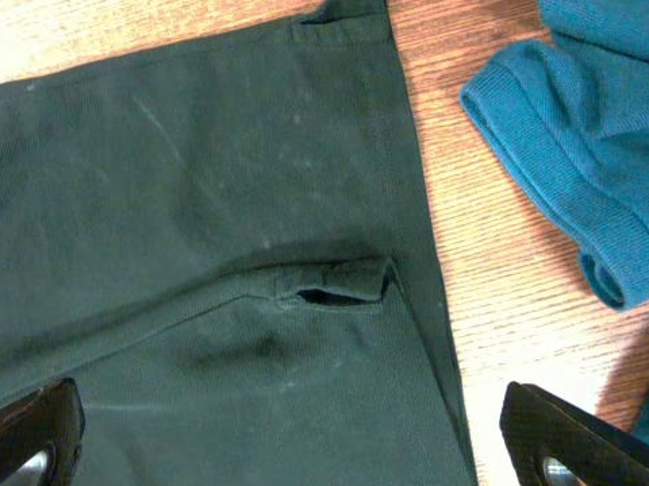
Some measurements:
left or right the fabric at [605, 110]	Right
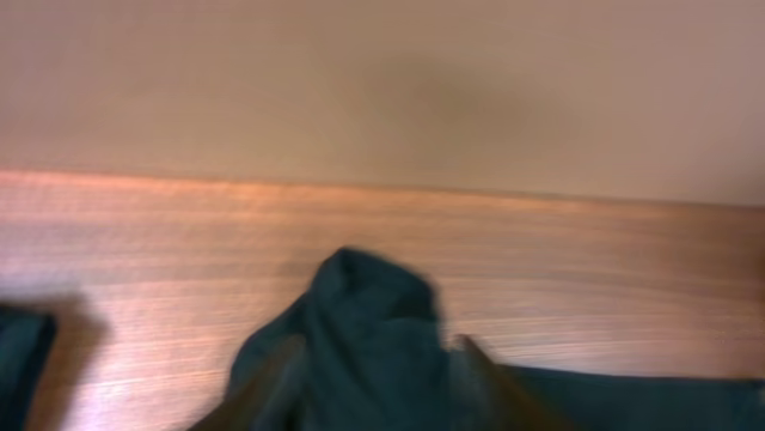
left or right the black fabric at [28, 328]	Left
